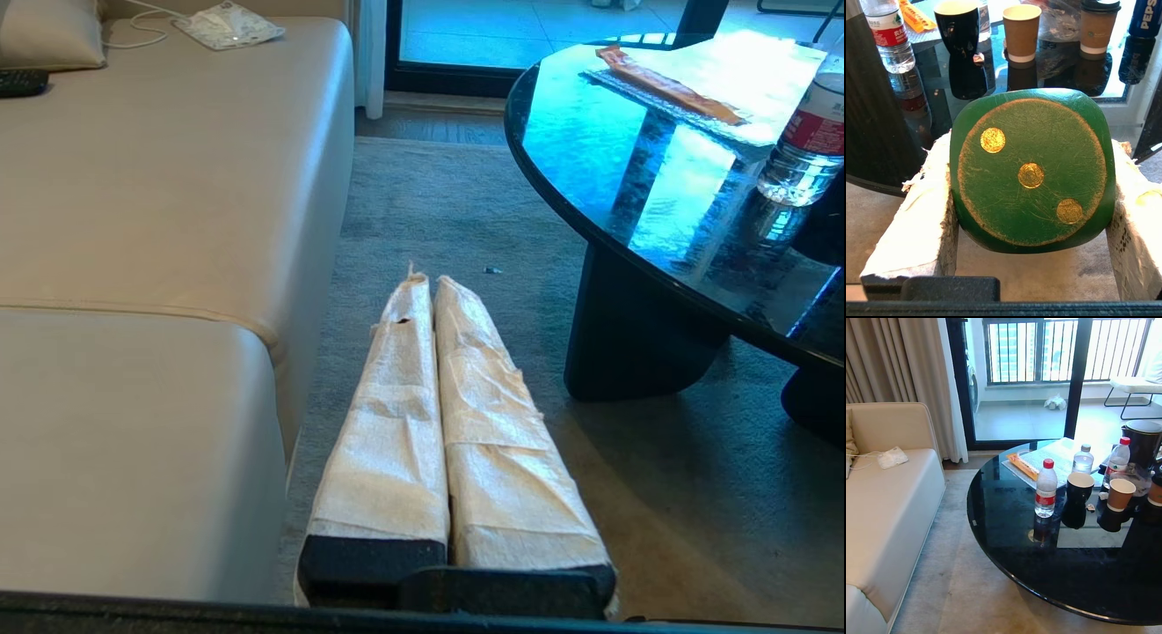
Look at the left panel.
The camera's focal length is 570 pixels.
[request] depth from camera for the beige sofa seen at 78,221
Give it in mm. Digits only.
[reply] 536
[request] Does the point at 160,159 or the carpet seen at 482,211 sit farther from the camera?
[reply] carpet seen at 482,211
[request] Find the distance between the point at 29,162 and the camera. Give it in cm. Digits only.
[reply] 60.0
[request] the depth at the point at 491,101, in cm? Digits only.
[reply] 187.7
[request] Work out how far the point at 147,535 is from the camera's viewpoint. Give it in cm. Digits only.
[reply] 31.7
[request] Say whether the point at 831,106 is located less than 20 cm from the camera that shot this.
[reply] no
